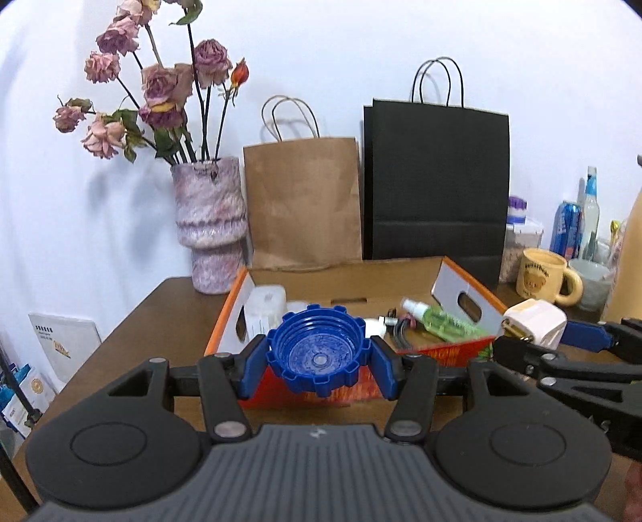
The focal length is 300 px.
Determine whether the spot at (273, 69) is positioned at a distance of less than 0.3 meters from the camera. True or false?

False

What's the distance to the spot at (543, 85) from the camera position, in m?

0.449

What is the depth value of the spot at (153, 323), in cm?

43.2

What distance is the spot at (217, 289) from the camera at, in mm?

525

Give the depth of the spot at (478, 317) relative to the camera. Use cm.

35.4

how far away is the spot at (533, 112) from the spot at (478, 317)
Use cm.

51.6

